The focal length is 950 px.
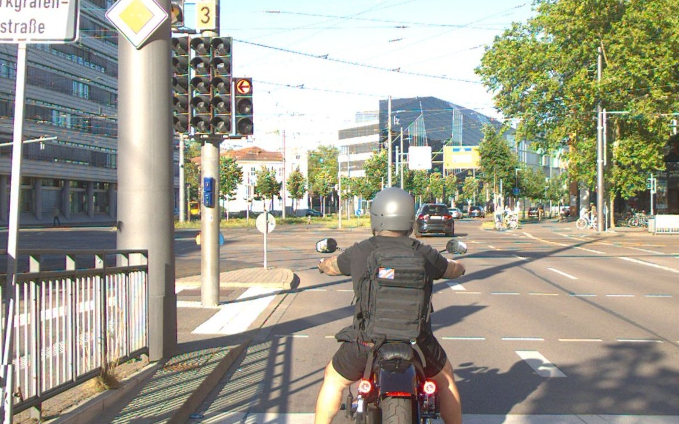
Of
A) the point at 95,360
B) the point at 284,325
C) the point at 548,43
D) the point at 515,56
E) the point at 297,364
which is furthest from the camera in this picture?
the point at 515,56

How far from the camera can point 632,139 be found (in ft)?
210

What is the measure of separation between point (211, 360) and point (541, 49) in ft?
184

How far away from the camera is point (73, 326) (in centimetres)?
597

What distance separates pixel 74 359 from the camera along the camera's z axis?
607 centimetres

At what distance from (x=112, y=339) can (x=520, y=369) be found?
3.85 metres

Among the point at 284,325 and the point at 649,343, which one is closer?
the point at 649,343

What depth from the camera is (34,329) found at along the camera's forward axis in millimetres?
11060

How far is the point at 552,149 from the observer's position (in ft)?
212

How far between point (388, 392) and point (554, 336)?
22.7 feet

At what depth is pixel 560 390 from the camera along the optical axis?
7.99 metres

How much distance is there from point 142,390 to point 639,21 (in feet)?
193

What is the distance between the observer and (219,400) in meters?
7.51

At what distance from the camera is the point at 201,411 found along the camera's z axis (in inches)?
275

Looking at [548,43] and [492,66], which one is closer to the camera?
[548,43]

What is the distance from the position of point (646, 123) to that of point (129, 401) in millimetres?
62121

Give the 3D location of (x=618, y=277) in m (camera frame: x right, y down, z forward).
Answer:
(6.13, 1.37, 20.61)

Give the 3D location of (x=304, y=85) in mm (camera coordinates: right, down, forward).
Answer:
(-1204, -4179, 32814)

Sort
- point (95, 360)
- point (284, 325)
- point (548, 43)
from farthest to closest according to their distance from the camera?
1. point (548, 43)
2. point (284, 325)
3. point (95, 360)

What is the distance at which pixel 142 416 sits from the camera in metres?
6.45

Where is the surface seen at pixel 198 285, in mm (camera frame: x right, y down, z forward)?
(-2517, 1260, 17040)

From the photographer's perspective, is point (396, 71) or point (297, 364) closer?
point (297, 364)

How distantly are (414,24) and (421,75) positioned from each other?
7598 mm
